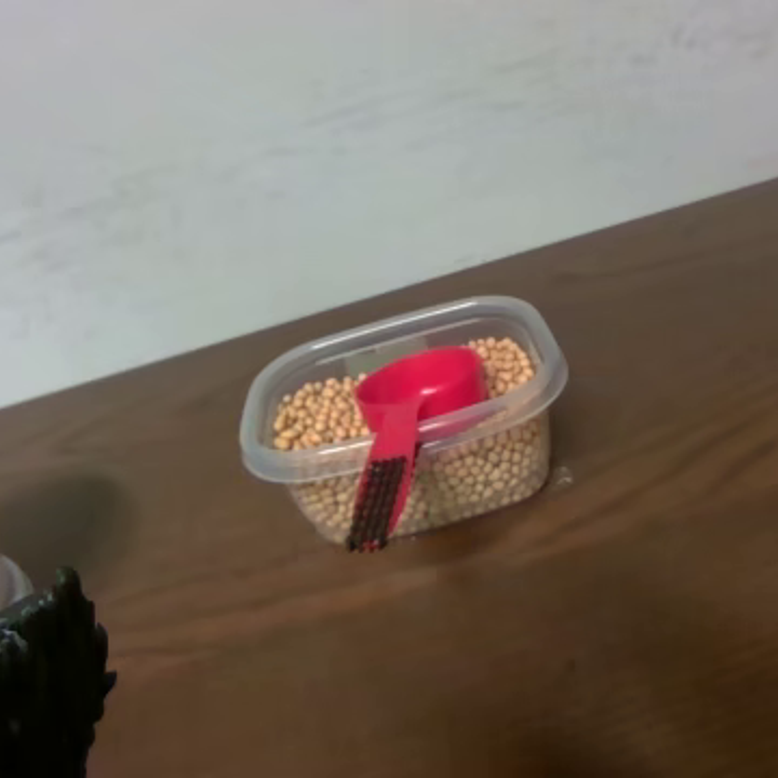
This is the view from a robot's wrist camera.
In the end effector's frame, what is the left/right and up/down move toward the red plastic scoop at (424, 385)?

0.5 centimeters to the left; 7.6 centimeters down

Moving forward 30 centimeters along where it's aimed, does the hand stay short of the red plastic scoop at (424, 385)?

no

